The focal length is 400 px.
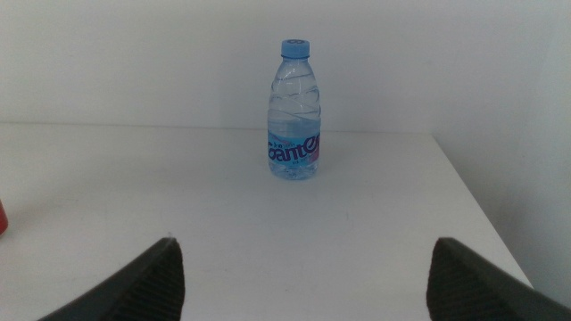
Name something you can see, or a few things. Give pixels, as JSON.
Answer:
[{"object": "water bottle", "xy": [294, 112]}]

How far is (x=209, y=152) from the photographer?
57.9 centimetres

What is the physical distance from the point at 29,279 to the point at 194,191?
0.620 feet

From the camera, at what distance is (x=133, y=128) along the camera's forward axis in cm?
64.7

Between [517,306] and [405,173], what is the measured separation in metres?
0.477

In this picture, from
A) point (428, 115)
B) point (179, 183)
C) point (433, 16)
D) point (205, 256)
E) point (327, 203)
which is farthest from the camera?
point (428, 115)

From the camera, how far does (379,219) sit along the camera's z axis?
44.3 cm

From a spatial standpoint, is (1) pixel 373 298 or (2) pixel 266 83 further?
(2) pixel 266 83

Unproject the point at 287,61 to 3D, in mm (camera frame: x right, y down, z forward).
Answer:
(9, -116, 466)

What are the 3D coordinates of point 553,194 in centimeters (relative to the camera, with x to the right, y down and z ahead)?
(37.3, 4.4, 55.1)

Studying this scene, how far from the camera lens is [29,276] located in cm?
35.3

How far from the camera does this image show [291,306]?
0.331 m

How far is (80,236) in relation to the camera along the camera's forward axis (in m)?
0.403

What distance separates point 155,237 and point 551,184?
1.717 feet

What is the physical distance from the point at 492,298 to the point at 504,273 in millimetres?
12

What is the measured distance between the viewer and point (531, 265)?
23.60 inches

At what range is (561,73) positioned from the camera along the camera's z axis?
21.39 inches

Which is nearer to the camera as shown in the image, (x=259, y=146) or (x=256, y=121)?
(x=259, y=146)
